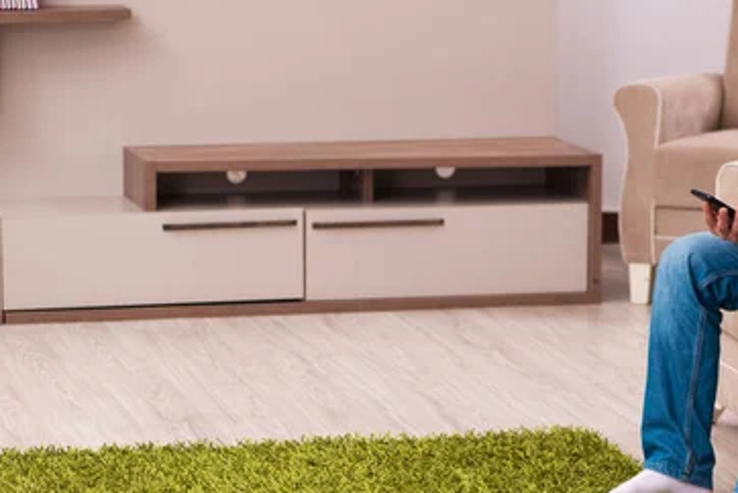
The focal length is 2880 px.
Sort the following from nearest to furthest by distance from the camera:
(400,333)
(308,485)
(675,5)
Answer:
(308,485) → (400,333) → (675,5)

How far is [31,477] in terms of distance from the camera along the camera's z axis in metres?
5.34

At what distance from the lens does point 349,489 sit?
522 cm

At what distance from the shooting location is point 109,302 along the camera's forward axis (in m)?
7.70

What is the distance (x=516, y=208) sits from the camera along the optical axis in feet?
26.3

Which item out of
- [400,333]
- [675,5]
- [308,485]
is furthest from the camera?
[675,5]

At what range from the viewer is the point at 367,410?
6.23 meters

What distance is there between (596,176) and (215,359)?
1.54 meters

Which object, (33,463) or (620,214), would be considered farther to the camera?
(620,214)

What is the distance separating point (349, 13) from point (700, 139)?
111 centimetres

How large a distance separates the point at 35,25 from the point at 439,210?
4.06 ft

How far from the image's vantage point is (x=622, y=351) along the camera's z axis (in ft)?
23.7

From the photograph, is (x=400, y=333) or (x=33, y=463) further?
(x=400, y=333)

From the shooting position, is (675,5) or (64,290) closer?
(64,290)

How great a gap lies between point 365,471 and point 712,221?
804mm

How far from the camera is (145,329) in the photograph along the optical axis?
7538mm

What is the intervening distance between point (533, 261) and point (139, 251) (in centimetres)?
113

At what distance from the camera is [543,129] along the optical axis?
877cm

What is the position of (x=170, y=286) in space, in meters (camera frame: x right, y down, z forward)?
(-0.53, 0.11, 7.75)

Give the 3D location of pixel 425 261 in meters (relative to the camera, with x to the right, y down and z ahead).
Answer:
(0.15, 0.04, 7.97)

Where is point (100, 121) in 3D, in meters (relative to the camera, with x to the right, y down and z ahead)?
(-0.76, -0.36, 8.23)

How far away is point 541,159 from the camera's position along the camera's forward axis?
26.4ft

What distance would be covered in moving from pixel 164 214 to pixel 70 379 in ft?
3.68
